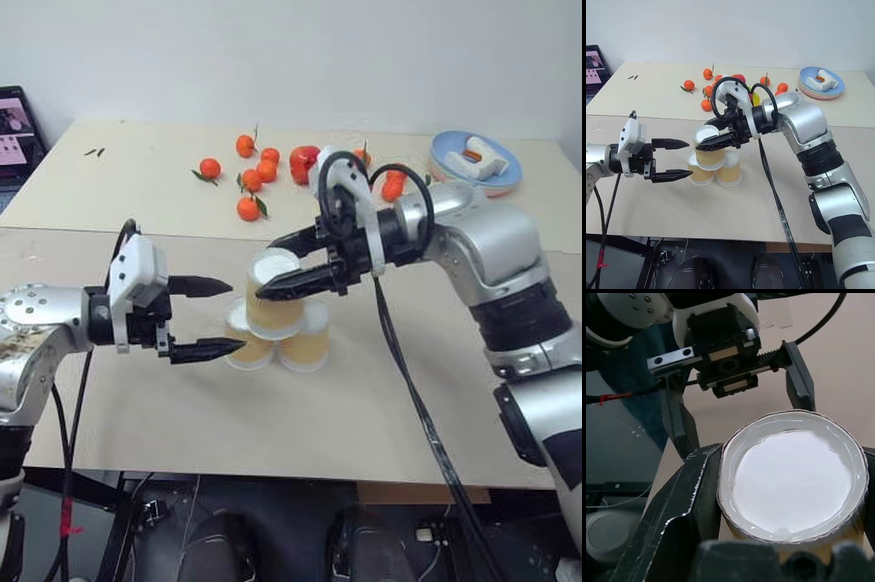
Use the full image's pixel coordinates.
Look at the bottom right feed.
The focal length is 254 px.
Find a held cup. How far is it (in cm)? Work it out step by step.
Location: (794, 472)
Opposite edges: (720, 473), (867, 488)
Size in pixels = √((867 - 720)² + (488 - 473)²) = 148 px
True size ≈ 4.9 cm
Distance = focal length × true size / size in pixels = 254 × 4.9 / 148 = 8.4 cm
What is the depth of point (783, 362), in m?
0.181
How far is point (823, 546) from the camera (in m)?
0.073
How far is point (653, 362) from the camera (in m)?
0.162
